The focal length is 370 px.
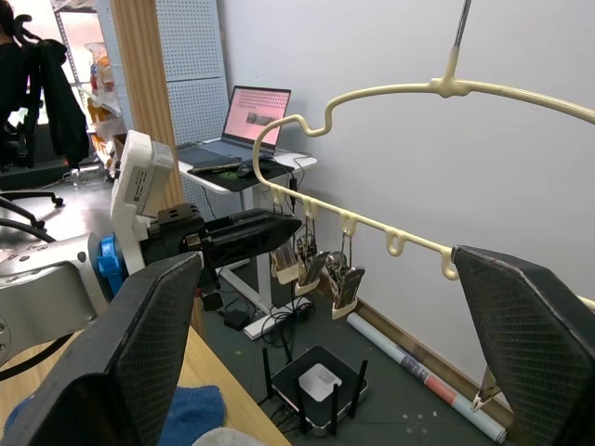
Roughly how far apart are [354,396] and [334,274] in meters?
0.863

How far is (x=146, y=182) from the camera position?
0.699ft

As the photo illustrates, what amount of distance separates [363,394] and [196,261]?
1.117m

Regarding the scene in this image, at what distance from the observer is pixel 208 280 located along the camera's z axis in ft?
0.800

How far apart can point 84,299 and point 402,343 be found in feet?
3.895

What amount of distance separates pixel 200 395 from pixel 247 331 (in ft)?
3.055

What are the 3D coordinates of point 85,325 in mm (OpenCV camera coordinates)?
(-140, 69, 235)

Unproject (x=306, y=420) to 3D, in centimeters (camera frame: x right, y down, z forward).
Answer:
(2.1, 54.4, 98.2)

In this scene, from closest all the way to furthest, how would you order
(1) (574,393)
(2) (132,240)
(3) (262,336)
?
(1) (574,393) < (2) (132,240) < (3) (262,336)

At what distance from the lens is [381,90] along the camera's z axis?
0.182 m

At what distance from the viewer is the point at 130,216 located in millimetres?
218

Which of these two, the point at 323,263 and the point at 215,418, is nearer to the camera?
the point at 323,263

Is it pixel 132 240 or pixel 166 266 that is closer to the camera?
pixel 166 266

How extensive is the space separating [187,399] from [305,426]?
0.708 metres

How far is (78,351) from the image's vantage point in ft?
0.199

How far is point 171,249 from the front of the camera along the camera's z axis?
0.781ft

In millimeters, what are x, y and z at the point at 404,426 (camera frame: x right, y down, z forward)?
(298, 576, 1005)

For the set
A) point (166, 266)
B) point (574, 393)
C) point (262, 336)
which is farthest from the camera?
point (262, 336)

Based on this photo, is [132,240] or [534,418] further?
[132,240]

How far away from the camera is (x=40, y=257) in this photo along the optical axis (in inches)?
8.92

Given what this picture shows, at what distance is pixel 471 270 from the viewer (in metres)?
0.095

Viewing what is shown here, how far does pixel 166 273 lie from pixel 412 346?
1.263 meters

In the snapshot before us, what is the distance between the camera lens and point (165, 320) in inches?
3.05
